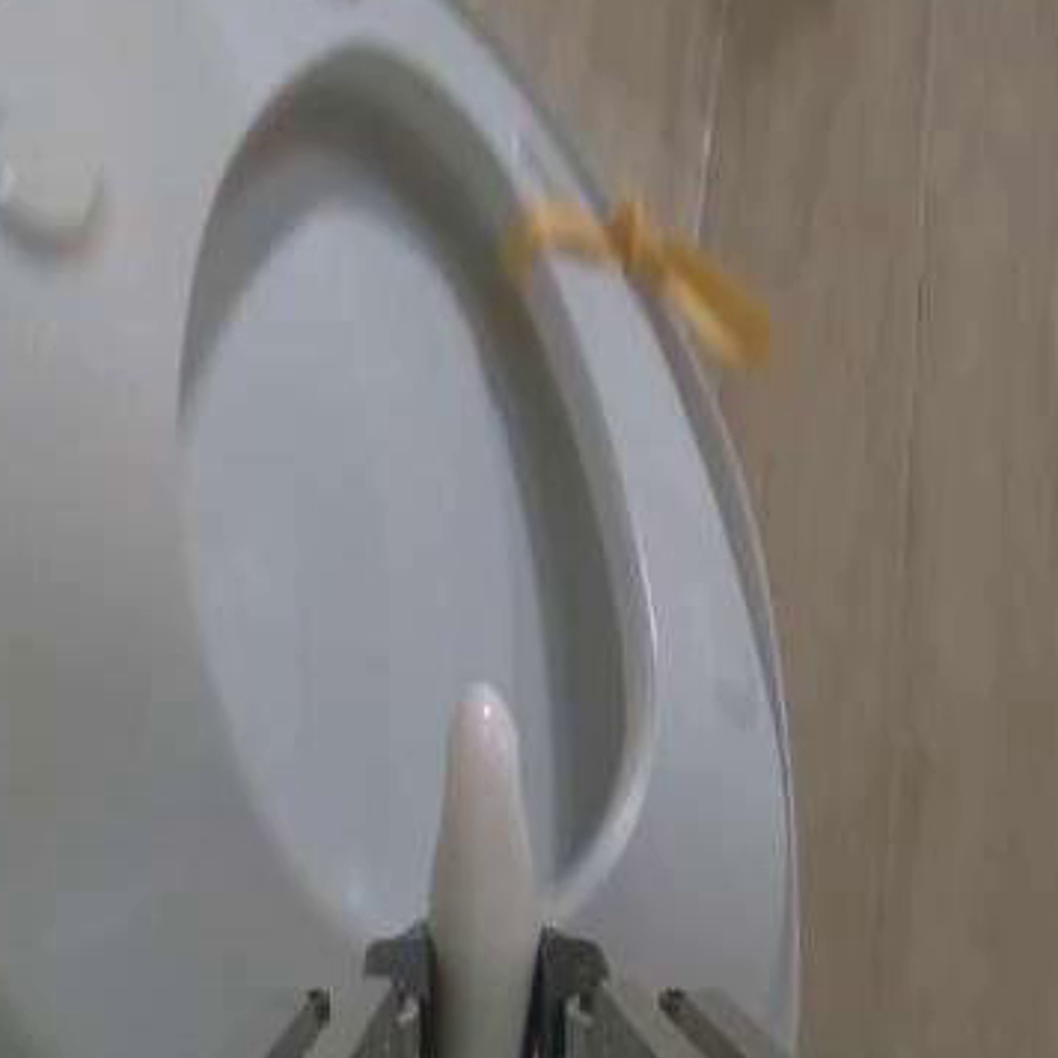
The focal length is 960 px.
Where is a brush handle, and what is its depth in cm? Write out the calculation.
Pixel: (476, 830)
Endpoints: (435, 881), (536, 881)
Span in the image = 536 - 435 = 101 px
Real span ≈ 2.0 cm
Distance from the camera = focal length × real span / span in the image = 960 × 2.0 / 101 = 19.0 cm
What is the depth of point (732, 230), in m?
1.019
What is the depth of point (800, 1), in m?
1.015
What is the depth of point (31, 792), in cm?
24.3
